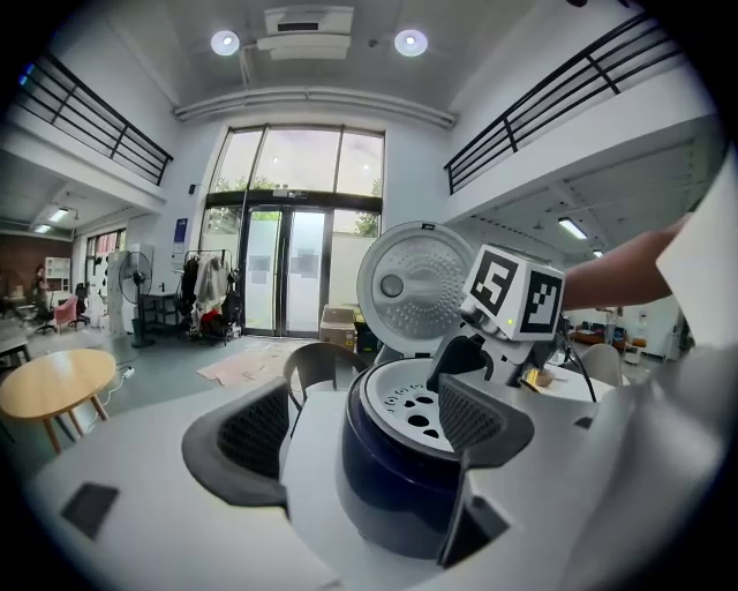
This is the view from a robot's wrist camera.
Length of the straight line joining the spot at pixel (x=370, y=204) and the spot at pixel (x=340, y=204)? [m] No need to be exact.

~0.7 metres

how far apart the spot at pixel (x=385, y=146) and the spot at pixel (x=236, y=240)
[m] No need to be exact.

About 4.3 metres, straight-line.

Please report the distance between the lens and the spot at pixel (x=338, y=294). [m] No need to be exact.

Around 3.9 metres.

